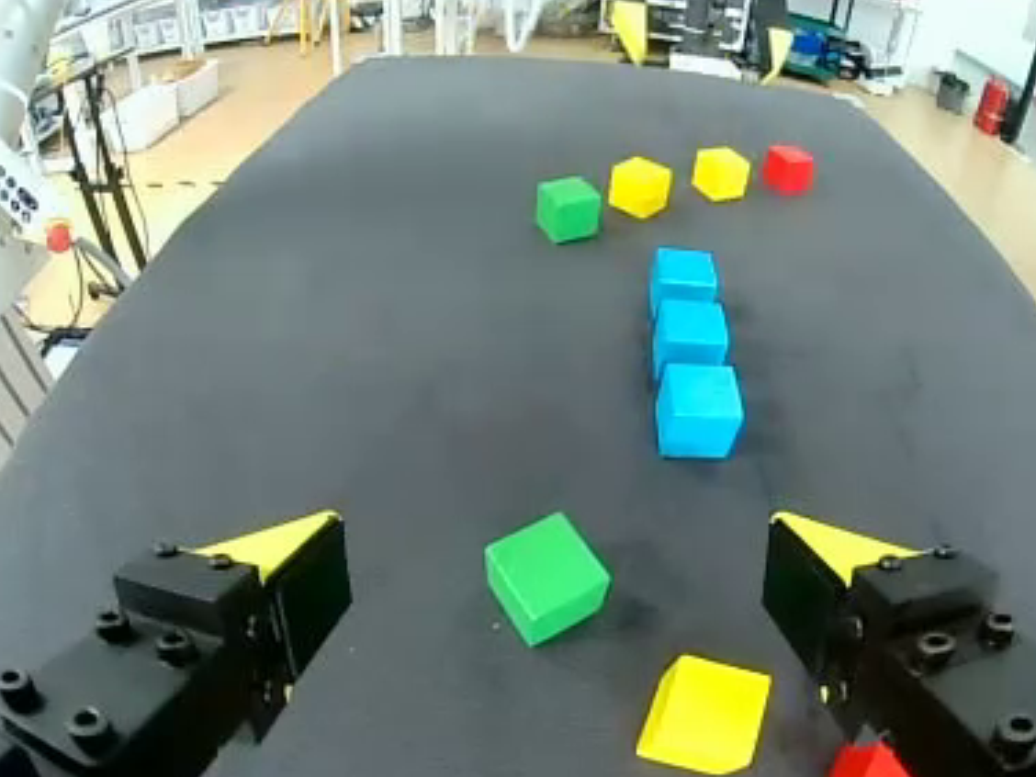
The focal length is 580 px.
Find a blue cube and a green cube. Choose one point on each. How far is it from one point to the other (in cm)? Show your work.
Blue cube: pixel (698, 395), depth ~ 23.6 cm
Green cube: pixel (544, 574), depth ~ 16.9 cm
Gap in the image plane ~ 7.7 cm
Depth gap = 23.6 - 16.9 = 6.7 cm
Distance = sqrt(gap in the image plane**2 + depth gap**2) = sqrt(7.7**2 + 6.7**2) = 10.2 cm
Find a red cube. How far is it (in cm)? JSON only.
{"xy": [789, 166], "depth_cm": 44.2}
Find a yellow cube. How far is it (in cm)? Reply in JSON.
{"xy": [703, 726], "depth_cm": 13.2}
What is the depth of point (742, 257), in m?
0.374
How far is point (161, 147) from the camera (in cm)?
223.7
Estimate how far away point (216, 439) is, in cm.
22.7
